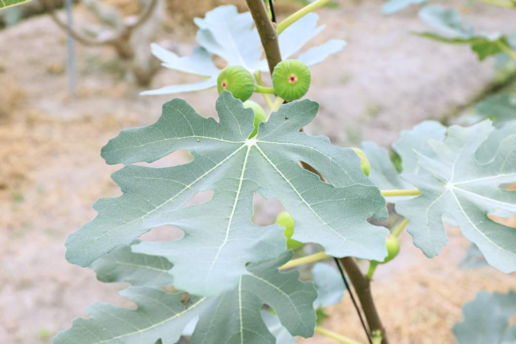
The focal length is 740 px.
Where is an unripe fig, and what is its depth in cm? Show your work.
Pixel: (291, 79)
Endpoints: (288, 100), (293, 60)
Apparent span = sqrt((293 - 288)^2 + (100 - 60)^2) = 40 px
Physical span ≈ 3.3 cm
Depth = focal length * physical span / apparent span = 740 * 3.3 / 40 = 61.0 cm
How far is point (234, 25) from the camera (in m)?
0.802
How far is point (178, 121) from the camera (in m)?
0.587
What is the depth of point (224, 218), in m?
0.540
